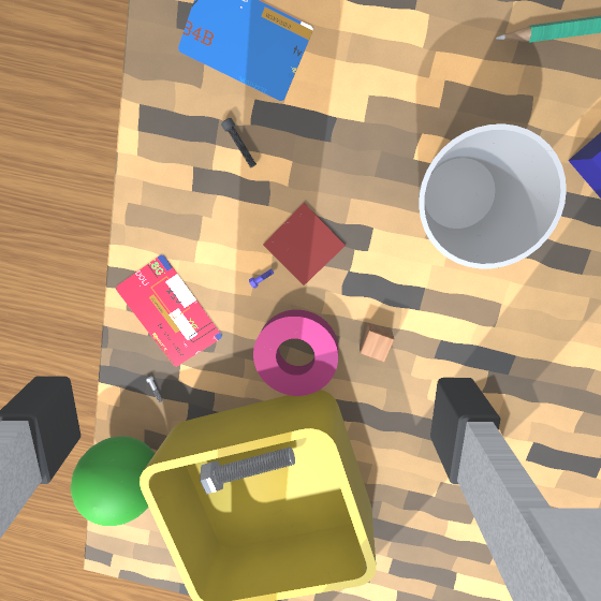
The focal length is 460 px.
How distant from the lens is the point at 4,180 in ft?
4.051

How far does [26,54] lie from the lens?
3.751ft

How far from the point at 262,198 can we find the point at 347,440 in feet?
0.704

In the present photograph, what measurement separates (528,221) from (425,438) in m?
0.206

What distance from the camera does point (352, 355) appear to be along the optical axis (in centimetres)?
38.6

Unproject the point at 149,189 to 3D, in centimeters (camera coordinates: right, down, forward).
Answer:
(-12.0, -8.9, 36.6)

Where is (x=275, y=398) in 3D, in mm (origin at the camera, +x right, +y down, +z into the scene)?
(-22, 86, 402)

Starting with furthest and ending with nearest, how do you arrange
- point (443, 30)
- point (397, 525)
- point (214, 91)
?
point (397, 525) → point (214, 91) → point (443, 30)

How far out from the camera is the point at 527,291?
0.357 meters

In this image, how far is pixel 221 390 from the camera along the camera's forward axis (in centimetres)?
40.6

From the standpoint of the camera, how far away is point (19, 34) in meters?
1.133

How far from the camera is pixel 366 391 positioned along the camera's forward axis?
15.47 inches

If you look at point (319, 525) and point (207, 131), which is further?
point (319, 525)

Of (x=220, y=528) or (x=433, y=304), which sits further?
(x=220, y=528)

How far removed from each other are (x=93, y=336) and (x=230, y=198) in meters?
1.129

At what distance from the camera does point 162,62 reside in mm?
340

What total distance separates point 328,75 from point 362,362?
22.4 centimetres
